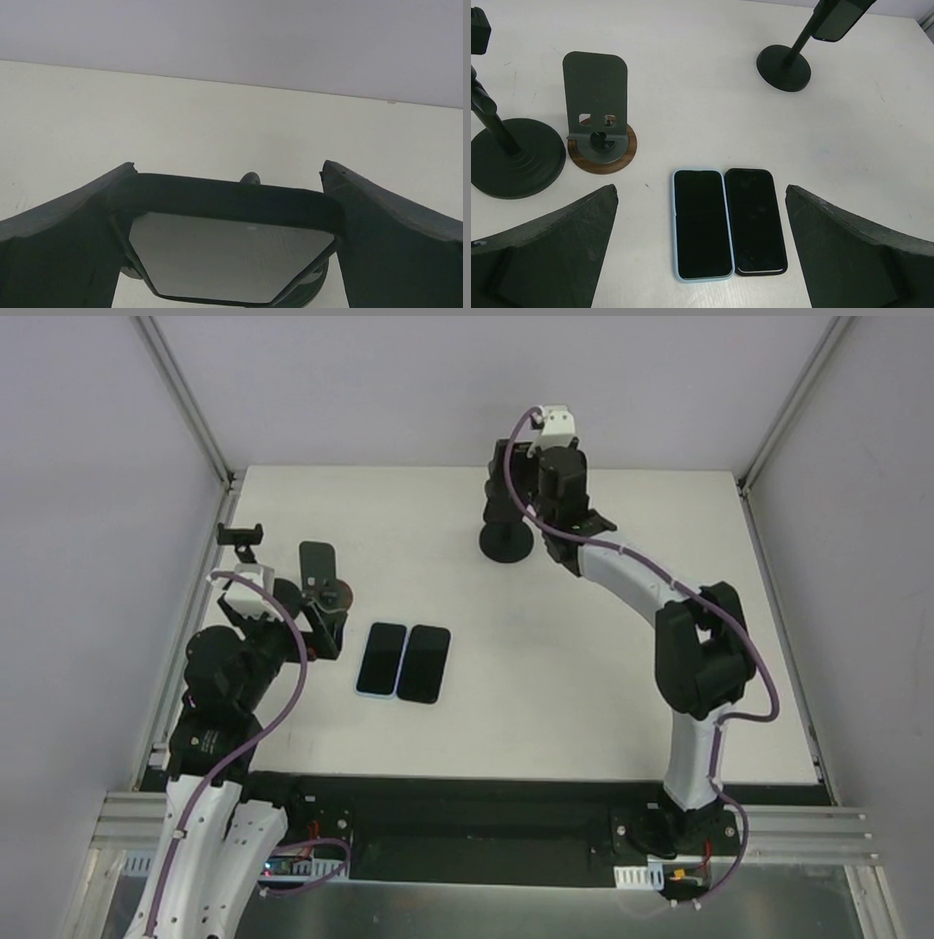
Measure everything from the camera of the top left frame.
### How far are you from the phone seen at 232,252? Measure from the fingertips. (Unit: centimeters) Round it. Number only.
4

